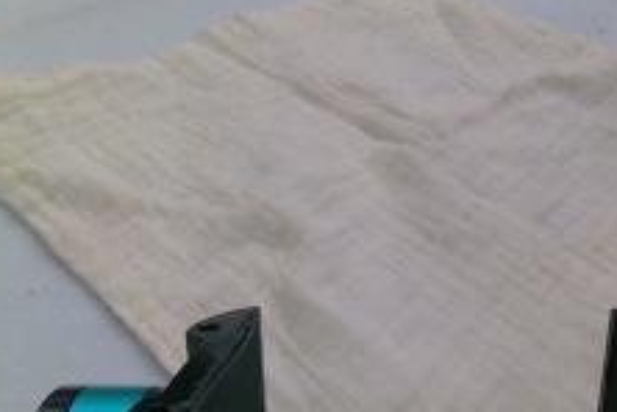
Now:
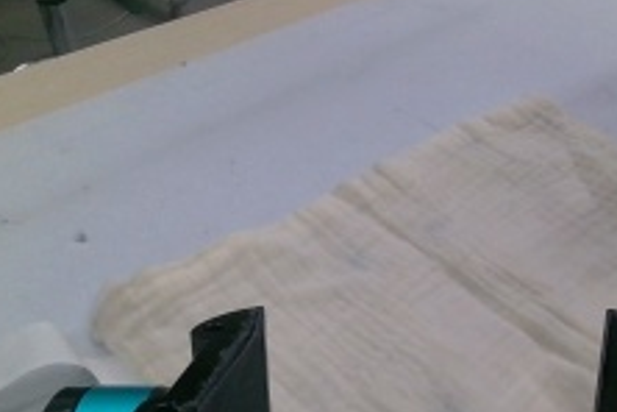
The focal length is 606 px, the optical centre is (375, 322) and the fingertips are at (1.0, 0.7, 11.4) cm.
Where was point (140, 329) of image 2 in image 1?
out of view
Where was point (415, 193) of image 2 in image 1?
[273, 36]
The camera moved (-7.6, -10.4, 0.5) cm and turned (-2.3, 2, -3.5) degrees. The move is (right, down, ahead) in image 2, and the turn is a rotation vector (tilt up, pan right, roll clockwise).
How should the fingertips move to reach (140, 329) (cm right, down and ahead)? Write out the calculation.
Same point in image 1: out of view, so can't triangulate
Depth ≈ 24.0 cm
Right of the camera = (x - centre x) × depth / focal length = (140 - 375) × 24.0 / 606 = -9.3 cm
Down from the camera = (y - centre y) × depth / focal length = (329 - 322) × 24.0 / 606 = 0.3 cm
From the fingertips = (right, down, depth) - fingertips = (-9.3, 0.3, 24.0) - (1.0, 0.7, 11.4) = (-10.3, -0.4, 12.6) cm
If I closed now, would that point be between the fingertips? no
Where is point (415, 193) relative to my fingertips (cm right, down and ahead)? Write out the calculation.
Same point in image 1: (273, 36)
Lens distortion: small
With the camera's turn undone = (273, 36) rotated by (2.3, -2, 3.5) degrees = (268, -3)
Parallax in y = -3 - 193 = -196 px
Pixels from centre = -3 - 322 = -325 px
Depth = (focal length × move down - pixels from centre × move ahead) / parallax = (606 × (-10.4) - (-325) × 0.5) / (-196) = (-6302.4 - (-162.5)) / (-196) = -6139.9 / (-196) = 31.3 cm
Right of the camera = (x - centre x) × depth / focal length = (415 - 375) × 31.3 / 606 = 2.1 cm
Down from the camera = (y - centre y) × depth / focal length = (193 - 322) × 31.3 / 606 = -6.7 cm
From the fingertips = (right, down, depth) - fingertips = (2.1, -6.7, 31.3) - (1.0, 0.7, 11.4) = (1.1, -7.4, 19.9) cm
If I closed now, would that point be between the fingertips? no
